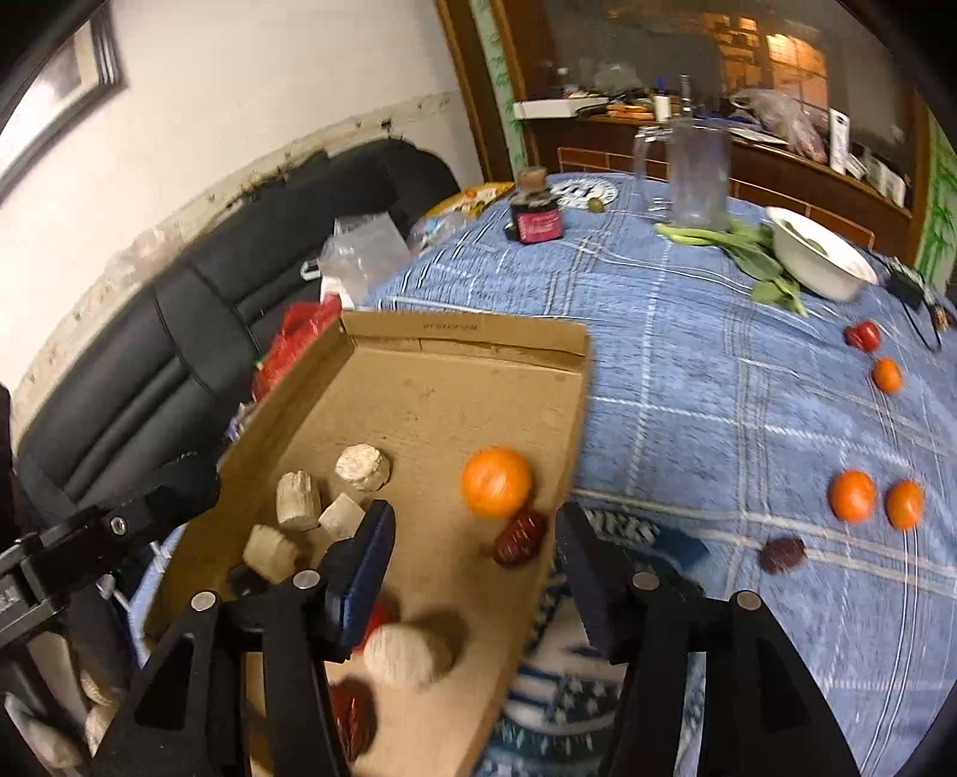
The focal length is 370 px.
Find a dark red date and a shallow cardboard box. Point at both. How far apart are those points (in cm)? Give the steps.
Dark red date: pixel (519, 537), depth ≈ 16.4 cm
Shallow cardboard box: pixel (467, 338), depth ≈ 26.2 cm
Difference in the image plane ≈ 11.4 cm
Depth difference = 26.2 − 16.4 = 9.8 cm
Total distance = √(difference in the image plane² + depth difference²) = √(11.4² + 9.8²) = 15.0 cm
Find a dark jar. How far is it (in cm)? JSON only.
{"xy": [534, 210], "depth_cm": 35.6}
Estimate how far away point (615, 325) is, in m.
0.262
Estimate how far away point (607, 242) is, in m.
0.357
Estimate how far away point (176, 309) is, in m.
0.717
